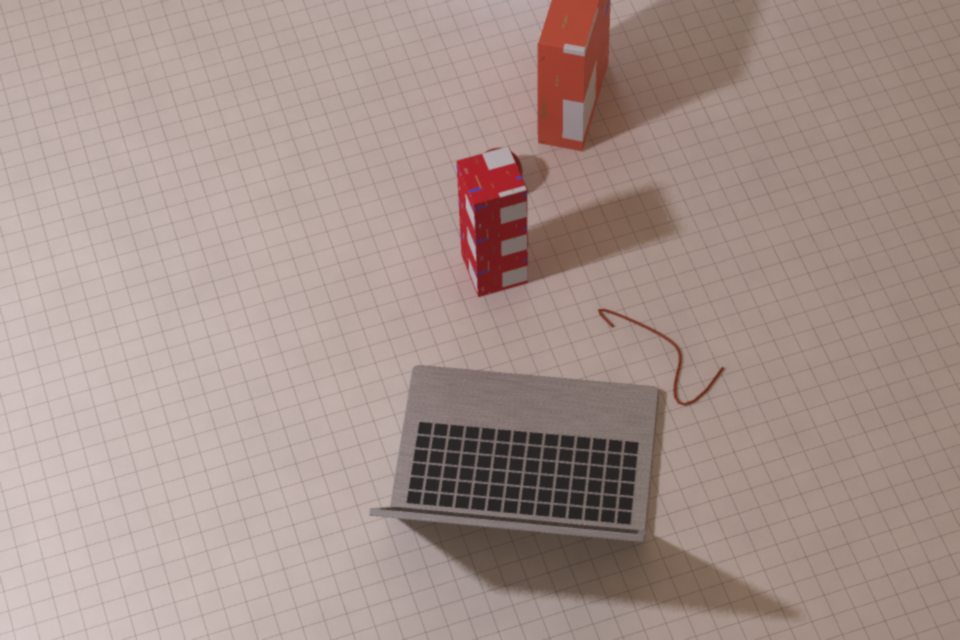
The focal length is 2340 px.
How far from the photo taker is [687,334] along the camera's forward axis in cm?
287.7

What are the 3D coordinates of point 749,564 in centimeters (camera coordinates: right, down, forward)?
(31.1, 28.2, 270.1)

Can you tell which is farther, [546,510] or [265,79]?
[265,79]

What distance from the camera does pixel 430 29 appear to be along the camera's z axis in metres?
3.156

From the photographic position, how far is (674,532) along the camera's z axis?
2726 mm

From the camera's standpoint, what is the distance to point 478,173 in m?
2.774

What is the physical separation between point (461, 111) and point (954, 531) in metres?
0.855

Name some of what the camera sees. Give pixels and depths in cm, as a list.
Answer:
- box [571, 69]: 290.3 cm

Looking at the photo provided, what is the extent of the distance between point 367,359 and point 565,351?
0.243 meters

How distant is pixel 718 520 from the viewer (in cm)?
273.3

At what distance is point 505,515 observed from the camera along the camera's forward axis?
273.0cm

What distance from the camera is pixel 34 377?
286.4 cm

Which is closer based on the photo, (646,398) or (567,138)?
(646,398)

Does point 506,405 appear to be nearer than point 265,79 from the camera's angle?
Yes

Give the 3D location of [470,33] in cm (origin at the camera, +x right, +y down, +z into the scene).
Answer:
(-1.3, -38.6, 315.1)

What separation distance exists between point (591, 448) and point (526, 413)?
0.299ft

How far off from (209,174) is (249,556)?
0.563 m

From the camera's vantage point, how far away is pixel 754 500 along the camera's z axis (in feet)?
9.012
